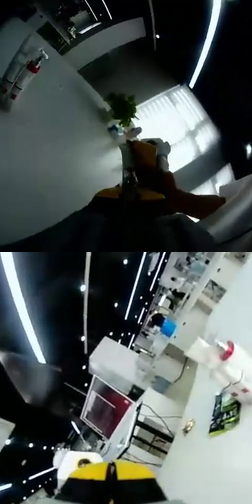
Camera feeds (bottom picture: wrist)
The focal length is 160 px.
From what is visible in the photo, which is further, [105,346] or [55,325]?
[105,346]

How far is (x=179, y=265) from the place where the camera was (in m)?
3.94

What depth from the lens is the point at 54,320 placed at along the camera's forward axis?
2702 millimetres

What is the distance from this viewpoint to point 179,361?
3934mm

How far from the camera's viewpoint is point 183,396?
2.93 metres

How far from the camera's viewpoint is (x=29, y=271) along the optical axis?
1.59m

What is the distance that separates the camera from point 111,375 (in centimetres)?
474.2

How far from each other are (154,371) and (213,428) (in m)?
3.67

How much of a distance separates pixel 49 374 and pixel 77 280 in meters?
2.70

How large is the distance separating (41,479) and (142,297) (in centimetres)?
733.0

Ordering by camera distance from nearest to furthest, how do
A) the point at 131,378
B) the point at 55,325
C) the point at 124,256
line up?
the point at 55,325 < the point at 124,256 < the point at 131,378

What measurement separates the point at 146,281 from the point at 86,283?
3.06 metres

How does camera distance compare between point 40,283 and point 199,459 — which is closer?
point 199,459

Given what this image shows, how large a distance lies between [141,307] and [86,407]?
5.03 meters

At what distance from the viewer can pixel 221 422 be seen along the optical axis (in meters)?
0.36

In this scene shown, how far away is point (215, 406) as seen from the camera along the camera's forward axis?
1.417ft

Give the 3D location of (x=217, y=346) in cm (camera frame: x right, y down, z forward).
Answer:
(18.3, -6.3, 28.2)

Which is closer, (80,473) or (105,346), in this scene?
(80,473)

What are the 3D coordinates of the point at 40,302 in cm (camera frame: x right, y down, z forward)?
(-133.0, -125.6, 216.5)

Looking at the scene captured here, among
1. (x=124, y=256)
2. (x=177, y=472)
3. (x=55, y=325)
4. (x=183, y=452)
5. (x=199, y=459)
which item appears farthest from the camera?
(x=124, y=256)

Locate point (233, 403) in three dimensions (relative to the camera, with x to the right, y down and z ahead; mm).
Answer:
(279, 60, 349)

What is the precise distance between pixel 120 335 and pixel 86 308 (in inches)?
85.78

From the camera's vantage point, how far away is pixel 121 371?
460.3cm
